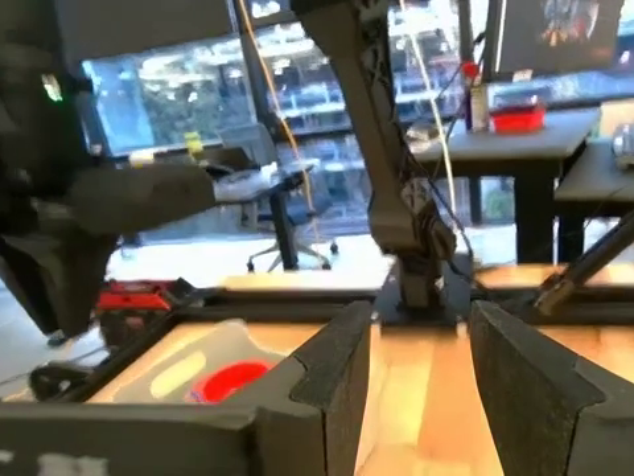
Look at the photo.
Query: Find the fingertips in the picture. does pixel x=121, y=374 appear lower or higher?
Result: lower
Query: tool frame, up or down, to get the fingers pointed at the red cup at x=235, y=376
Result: down
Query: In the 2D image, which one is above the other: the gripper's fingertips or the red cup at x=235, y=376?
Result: the gripper's fingertips
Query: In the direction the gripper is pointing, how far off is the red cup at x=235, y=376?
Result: 21.6 cm
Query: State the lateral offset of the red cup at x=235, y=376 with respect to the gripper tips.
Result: left: 13.7 cm
